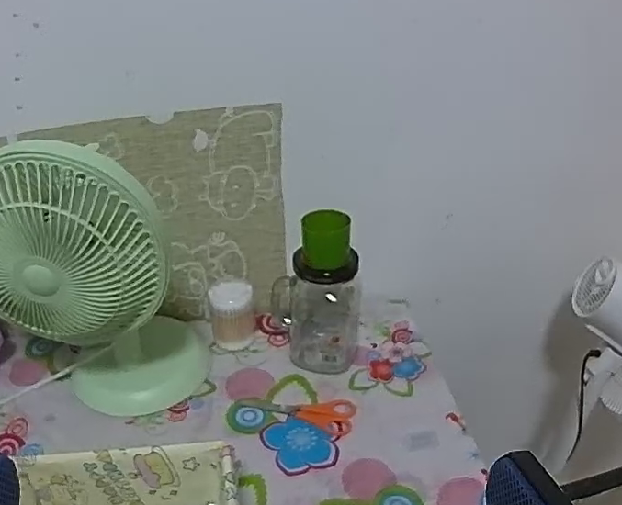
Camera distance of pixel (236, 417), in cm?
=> about 59.4 cm
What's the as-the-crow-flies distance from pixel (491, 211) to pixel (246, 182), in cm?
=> about 34.6 cm
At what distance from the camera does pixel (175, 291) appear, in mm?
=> about 738 mm
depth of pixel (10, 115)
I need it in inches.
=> about 22.9 in
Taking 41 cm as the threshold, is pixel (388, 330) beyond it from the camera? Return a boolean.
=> true
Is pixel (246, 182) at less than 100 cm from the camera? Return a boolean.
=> true
